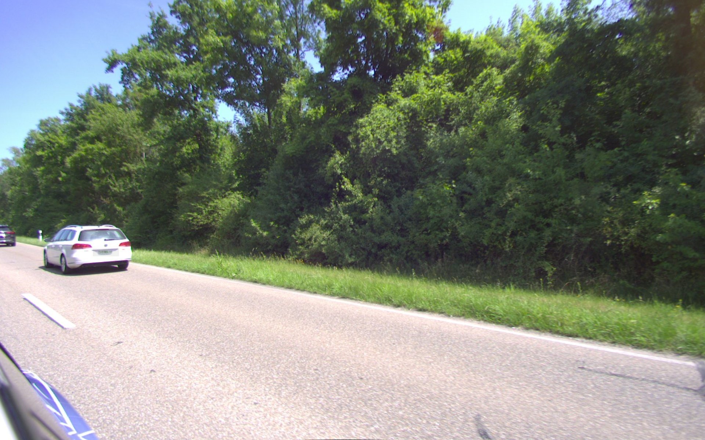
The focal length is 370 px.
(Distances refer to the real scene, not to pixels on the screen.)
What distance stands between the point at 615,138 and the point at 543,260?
575 cm

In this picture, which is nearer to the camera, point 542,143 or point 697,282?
point 697,282

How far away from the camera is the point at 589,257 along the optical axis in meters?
8.58

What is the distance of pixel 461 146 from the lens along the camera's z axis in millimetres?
13902

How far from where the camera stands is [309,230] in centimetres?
1289

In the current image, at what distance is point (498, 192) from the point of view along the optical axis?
34.3ft

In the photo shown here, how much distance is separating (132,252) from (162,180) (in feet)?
47.8

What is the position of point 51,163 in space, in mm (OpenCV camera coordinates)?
(-35867, -6493, 44430)

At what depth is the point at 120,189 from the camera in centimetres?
2913

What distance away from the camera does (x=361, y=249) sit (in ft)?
39.1

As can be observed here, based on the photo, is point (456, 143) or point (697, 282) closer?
point (697, 282)

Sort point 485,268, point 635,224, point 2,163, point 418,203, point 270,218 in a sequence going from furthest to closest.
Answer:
point 2,163 > point 270,218 > point 418,203 > point 485,268 > point 635,224

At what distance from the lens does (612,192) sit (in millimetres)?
8522

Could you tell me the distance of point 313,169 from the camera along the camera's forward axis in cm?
1523

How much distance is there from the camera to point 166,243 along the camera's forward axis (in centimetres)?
2191

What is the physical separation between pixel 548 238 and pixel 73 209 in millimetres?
49814

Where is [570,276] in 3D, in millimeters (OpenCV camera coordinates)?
(5203, 1303, 8548)

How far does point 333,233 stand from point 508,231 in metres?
5.99

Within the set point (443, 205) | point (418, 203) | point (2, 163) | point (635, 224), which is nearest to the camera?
point (635, 224)

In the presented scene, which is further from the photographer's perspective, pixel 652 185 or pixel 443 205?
pixel 443 205

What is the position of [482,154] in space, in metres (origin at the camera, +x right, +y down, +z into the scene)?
(3.92, -1.82, 10.63)

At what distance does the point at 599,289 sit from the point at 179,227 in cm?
2121

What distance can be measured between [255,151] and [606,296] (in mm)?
18873
